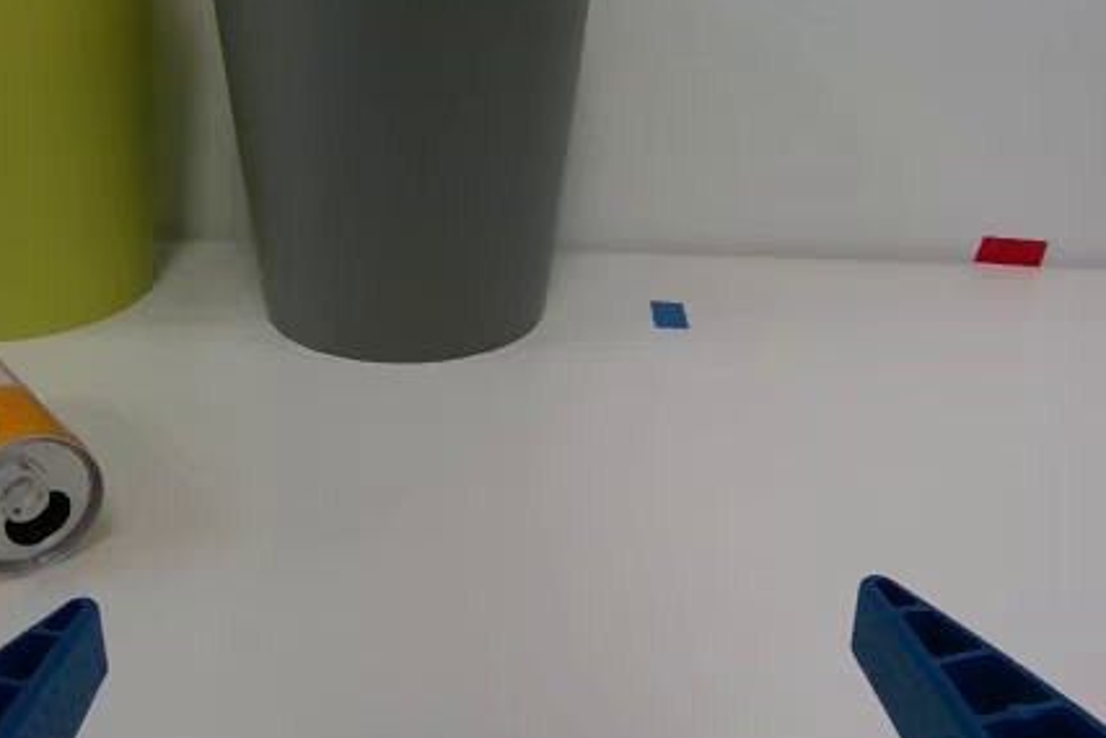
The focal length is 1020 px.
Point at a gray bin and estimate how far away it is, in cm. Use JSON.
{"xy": [405, 99], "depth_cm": 44.9}
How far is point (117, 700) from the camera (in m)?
0.298
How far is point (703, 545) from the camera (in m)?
0.376
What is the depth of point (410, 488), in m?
0.409
